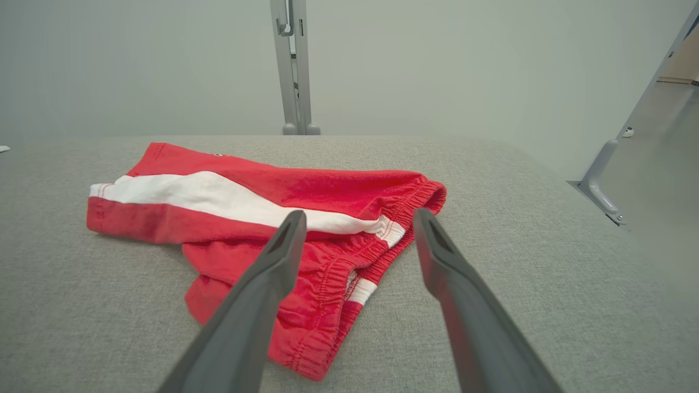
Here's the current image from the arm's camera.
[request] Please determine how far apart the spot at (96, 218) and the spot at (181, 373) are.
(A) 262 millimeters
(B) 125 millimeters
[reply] (A) 262 millimeters
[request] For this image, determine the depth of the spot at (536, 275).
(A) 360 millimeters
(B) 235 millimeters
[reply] (B) 235 millimeters
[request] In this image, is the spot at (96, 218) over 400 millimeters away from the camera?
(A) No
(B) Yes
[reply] (A) No
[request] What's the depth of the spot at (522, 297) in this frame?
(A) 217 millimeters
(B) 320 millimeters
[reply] (A) 217 millimeters
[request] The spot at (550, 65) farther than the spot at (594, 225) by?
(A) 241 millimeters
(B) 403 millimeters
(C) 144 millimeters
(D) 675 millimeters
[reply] (B) 403 millimeters
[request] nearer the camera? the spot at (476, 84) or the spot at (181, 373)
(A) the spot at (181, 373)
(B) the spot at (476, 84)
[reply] (A) the spot at (181, 373)
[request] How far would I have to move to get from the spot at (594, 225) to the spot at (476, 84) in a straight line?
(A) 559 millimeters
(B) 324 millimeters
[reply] (A) 559 millimeters
